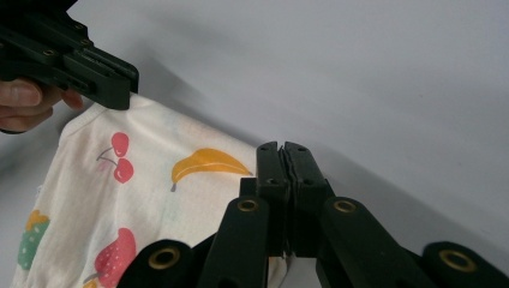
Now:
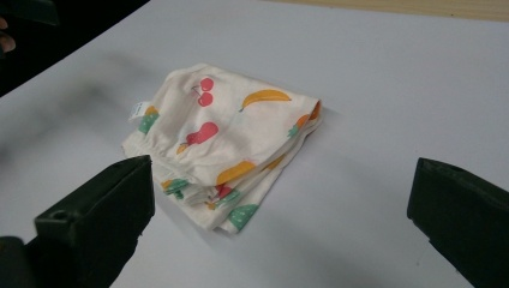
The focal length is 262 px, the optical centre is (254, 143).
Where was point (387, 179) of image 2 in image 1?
[370, 134]
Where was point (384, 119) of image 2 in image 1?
[384, 50]
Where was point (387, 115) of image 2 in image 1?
[388, 44]
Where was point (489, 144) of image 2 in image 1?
out of view
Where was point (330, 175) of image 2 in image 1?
[298, 130]
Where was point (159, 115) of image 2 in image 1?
moved
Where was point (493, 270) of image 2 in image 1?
on the gripper
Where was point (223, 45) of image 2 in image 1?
out of view
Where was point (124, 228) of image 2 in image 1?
on the gripper
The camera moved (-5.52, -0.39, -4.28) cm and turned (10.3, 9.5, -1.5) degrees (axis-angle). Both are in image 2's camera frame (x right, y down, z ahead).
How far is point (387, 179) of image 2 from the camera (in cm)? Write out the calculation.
Same point in image 1: (370, 134)
Lens distortion: small
With the camera's turn undone = (370, 134) rotated by (-10.3, -9.5, 1.5) degrees = (322, 183)
Disparity in x = 322 - 387 = -65 px
Pixels from centre = 322 - 254 = 68 px
Depth = (focal length * move right - pixels from centre * move ahead) / disparity = (262 * (-5.52) - 68 * (-4.28)) / (-65) = (-1446.24 - (-291.04)) / (-65) = -1155.2 / (-65) = 17.8 cm
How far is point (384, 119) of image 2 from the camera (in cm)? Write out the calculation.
Same point in image 1: (384, 50)
Lens distortion: small
With the camera's turn undone = (384, 50) rotated by (-10.3, -9.5, 1.5) degrees = (331, 107)
Disparity in x = 331 - 384 = -53 px
Pixels from centre = 331 - 254 = 77 px
Depth = (focal length * move right - pixels from centre * move ahead) / disparity = (262 * (-5.52) - 77 * (-4.28)) / (-53) = (-1446.24 - (-329.56)) / (-53) = -1116.68 / (-53) = 21.1 cm
